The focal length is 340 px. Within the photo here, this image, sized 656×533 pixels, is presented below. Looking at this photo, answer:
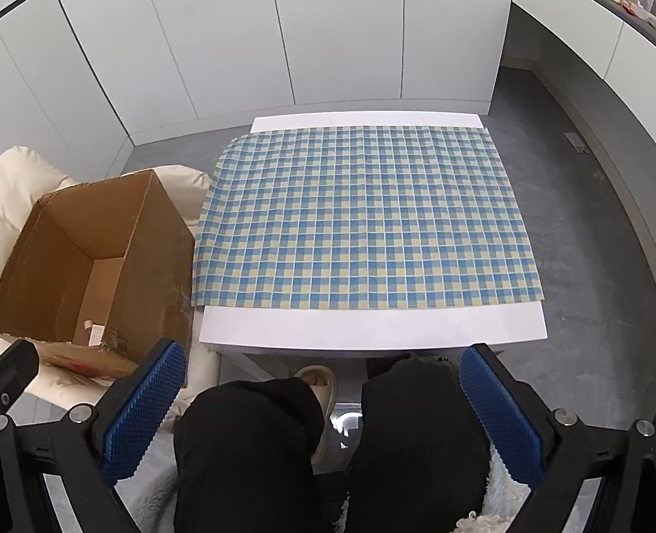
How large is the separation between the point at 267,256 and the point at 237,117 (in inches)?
44.72

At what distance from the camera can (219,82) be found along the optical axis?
123.4 cm

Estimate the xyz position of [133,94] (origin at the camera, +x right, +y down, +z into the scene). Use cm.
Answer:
(-90.7, -79.2, 122.1)

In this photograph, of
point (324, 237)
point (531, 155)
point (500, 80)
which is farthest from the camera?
point (500, 80)

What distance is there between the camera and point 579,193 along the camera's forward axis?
1113 mm

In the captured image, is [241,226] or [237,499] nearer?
[237,499]

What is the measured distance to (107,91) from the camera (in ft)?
3.864

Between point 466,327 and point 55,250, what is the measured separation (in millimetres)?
760

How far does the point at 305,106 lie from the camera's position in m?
1.376

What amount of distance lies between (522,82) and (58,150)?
2.383 meters

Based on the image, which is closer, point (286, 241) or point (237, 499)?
point (237, 499)

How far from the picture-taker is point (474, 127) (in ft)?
2.207

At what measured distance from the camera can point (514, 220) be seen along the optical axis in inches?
21.53

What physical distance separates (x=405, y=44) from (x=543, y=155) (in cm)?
77.4

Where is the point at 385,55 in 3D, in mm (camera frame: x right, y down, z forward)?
(236, -838, 1142)

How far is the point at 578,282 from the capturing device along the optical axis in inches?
36.80

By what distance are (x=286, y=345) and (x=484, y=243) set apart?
0.364 meters

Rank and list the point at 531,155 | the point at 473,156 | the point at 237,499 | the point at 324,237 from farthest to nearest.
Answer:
the point at 531,155 → the point at 473,156 → the point at 324,237 → the point at 237,499

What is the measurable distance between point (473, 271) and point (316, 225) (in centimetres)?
27.4

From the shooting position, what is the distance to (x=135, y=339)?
1.220 ft

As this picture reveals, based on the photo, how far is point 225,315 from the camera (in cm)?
50.9

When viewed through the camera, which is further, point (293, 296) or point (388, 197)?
point (388, 197)

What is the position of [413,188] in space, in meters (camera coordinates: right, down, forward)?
(0.160, -0.144, 0.599)
